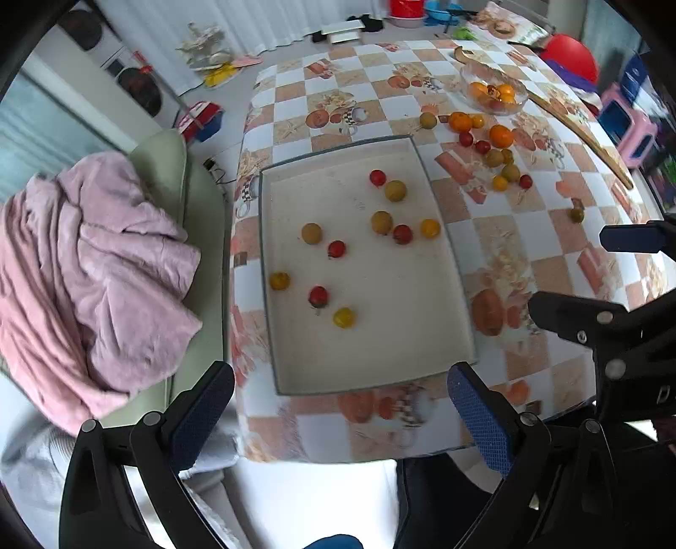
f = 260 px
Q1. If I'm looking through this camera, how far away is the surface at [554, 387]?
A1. about 21.9 cm

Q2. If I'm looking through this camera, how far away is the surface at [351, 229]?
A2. about 30.9 cm

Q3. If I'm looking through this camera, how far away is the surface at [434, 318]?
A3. about 27.0 cm

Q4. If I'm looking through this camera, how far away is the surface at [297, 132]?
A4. about 37.4 cm

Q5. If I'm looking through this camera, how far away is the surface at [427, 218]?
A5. about 29.4 cm

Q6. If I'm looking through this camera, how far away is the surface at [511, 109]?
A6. about 27.7 cm

